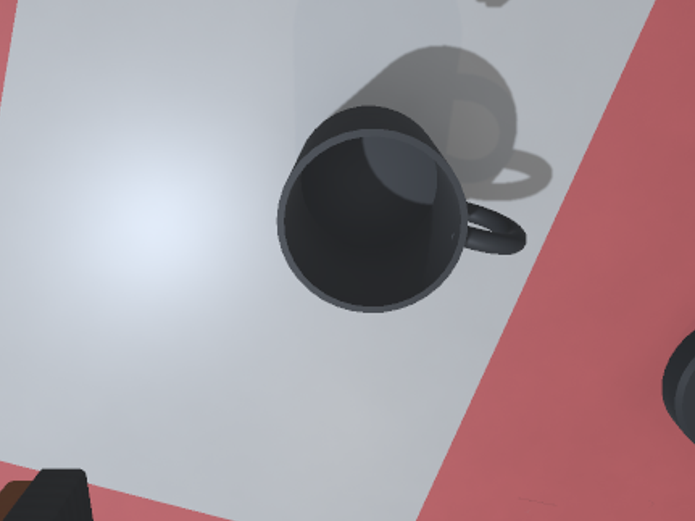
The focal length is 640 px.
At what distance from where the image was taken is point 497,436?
1.309ft

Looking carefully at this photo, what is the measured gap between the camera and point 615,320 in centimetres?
37.1

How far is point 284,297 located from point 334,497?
143 millimetres

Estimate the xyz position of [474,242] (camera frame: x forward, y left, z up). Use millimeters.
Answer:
(276, -56, 8)

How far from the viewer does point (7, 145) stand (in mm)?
343

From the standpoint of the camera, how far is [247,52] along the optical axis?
1.065 ft

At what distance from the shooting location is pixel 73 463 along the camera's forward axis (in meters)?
0.41

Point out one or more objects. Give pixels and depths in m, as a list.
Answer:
- mug (379, 213): 0.347 m

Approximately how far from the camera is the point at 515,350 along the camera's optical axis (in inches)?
14.92

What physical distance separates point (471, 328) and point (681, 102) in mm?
167

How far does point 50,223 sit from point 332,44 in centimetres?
18.2

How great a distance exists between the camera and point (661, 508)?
0.42m

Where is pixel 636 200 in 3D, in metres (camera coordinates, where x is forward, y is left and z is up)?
(0.347, -0.161, 0.033)

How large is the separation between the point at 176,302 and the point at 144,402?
0.07 metres

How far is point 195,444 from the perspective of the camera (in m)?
0.40
